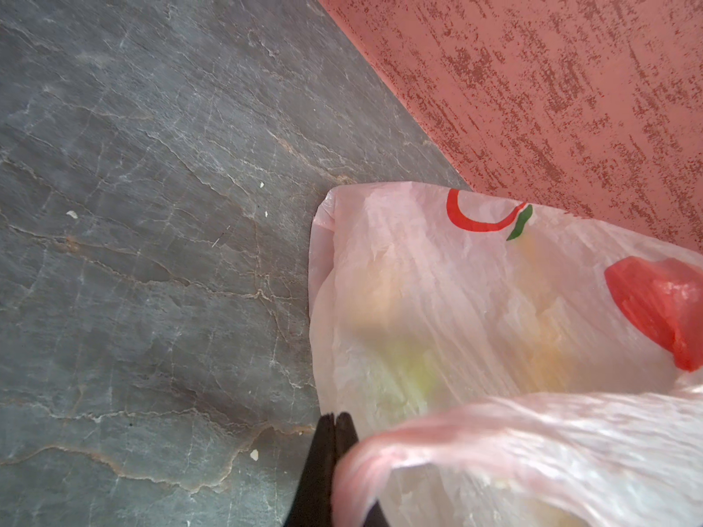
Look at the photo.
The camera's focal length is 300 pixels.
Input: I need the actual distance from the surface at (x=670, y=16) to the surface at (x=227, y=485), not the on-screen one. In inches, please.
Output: About 27.7 inches.
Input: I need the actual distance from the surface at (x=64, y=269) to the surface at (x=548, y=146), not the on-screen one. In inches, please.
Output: About 27.5 inches.
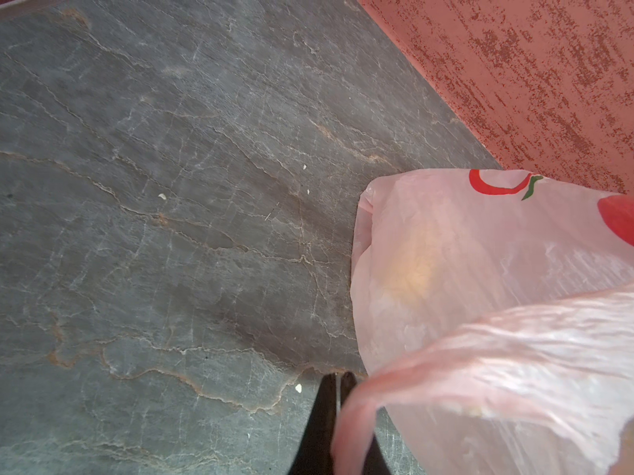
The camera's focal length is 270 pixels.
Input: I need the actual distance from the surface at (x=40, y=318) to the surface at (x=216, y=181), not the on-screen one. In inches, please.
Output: About 5.8 inches.
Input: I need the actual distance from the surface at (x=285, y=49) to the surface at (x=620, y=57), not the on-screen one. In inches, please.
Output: About 20.7 inches.
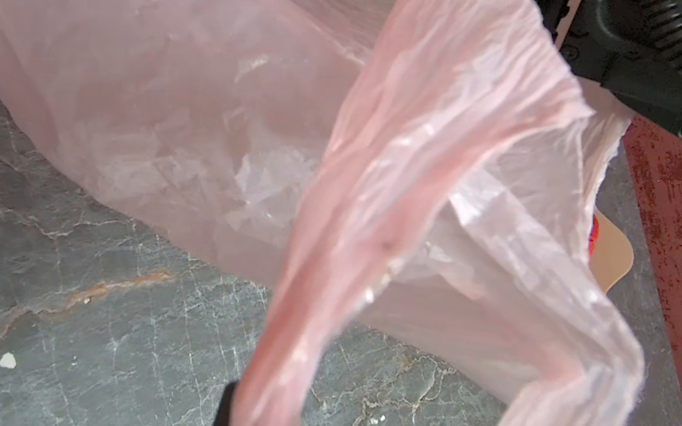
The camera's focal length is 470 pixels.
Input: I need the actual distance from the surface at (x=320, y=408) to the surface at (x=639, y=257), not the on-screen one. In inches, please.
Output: About 22.7 inches.
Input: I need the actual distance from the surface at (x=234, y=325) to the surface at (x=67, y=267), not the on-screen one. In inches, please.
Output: About 3.8 inches.
